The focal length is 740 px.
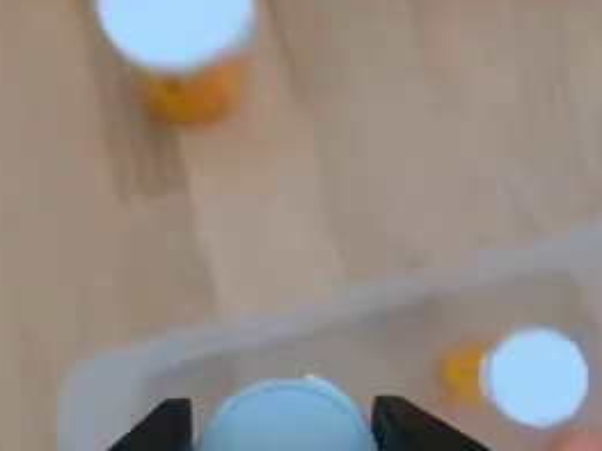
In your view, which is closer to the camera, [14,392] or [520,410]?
[520,410]

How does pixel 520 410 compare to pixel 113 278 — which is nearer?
pixel 520 410

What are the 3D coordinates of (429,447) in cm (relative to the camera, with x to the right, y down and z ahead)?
(1.5, 2.6, 8.6)

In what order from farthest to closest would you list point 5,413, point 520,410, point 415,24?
point 415,24 → point 5,413 → point 520,410

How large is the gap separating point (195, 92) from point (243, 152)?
0.035m

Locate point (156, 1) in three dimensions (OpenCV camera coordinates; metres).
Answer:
(-0.042, -0.064, 0.218)

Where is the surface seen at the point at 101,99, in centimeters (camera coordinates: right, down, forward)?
(-7.6, -4.7, 27.9)

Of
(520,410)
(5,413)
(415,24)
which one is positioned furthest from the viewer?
(415,24)

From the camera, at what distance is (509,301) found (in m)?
0.277

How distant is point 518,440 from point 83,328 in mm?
161

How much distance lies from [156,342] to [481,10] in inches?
6.81

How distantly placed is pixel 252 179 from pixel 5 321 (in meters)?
0.105

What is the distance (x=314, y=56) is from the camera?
288 millimetres

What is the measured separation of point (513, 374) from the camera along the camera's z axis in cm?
21.0

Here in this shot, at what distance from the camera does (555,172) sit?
0.943ft

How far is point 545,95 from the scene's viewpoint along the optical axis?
0.292 meters

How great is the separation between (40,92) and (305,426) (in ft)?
0.716

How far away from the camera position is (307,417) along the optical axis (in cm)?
10.1

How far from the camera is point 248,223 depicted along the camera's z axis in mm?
275

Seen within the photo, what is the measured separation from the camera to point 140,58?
0.215 metres

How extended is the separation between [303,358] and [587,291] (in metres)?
0.105

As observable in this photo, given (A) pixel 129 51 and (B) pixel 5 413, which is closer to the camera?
(A) pixel 129 51

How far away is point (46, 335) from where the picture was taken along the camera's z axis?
26.2 cm
